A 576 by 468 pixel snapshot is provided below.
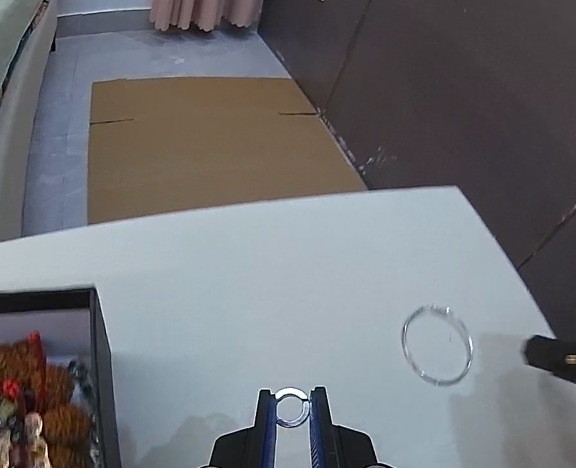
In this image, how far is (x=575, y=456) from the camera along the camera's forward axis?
19.2cm

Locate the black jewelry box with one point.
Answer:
(105,352)

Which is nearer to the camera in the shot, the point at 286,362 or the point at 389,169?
the point at 286,362

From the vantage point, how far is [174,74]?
1.22m

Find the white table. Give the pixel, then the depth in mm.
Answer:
(224, 287), 217 mm

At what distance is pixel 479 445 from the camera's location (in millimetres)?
189

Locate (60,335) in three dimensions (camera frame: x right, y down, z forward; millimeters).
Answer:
(-96, 39, 143)

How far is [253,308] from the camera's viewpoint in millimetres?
213

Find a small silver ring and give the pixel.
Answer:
(292, 407)

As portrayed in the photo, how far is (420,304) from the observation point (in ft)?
0.81

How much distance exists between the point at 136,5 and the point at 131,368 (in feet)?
5.40

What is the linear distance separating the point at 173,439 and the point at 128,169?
836 mm

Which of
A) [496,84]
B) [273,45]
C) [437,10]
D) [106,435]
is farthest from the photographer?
[273,45]

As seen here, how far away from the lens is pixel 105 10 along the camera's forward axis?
1305mm

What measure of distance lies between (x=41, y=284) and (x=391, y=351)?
7.99 inches

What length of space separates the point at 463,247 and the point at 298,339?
16.4 cm

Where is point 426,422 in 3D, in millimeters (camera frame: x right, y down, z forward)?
(78, 102, 193)

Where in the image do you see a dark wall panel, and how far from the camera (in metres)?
(547, 48), 0.529 metres

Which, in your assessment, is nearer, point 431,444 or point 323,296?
point 431,444

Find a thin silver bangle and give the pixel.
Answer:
[437,353]

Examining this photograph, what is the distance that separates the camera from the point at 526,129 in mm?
604

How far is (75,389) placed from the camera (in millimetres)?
138
